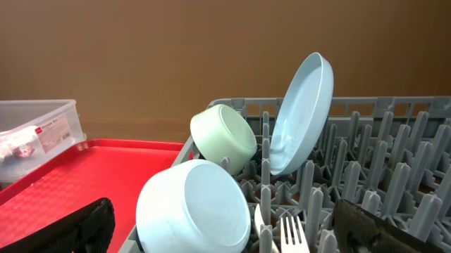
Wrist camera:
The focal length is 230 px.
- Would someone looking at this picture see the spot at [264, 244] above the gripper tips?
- No
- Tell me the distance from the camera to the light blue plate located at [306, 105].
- 0.369 metres
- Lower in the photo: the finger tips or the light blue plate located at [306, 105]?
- The finger tips
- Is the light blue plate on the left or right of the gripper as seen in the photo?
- Right
